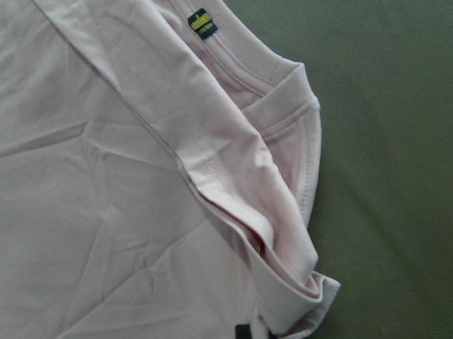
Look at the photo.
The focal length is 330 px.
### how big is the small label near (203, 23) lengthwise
1.7 centimetres

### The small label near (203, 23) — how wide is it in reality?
1.2 centimetres

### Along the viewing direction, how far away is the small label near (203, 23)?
19.3 centimetres

